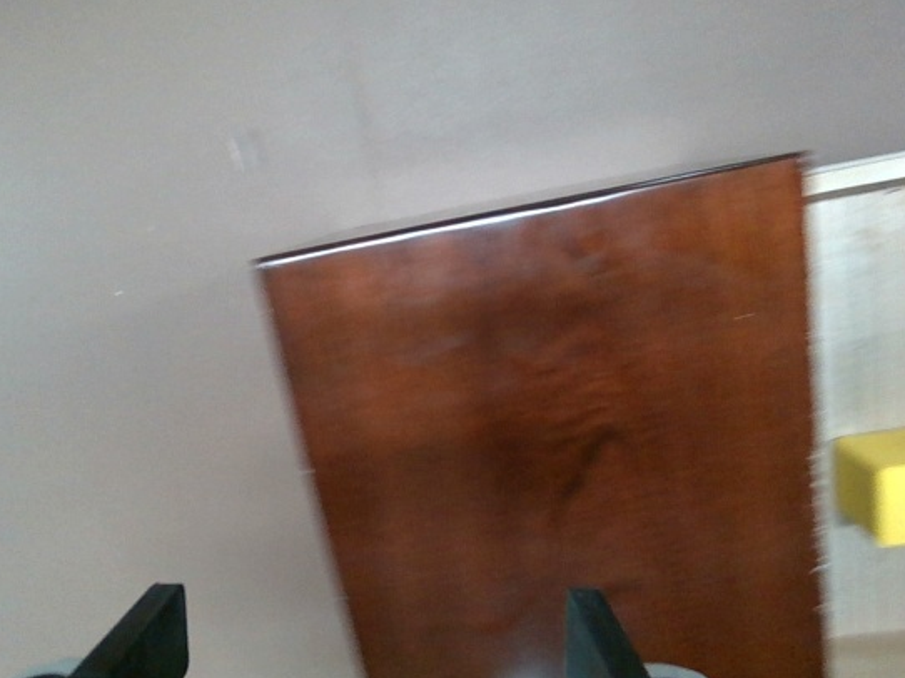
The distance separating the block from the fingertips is 34.6 cm.
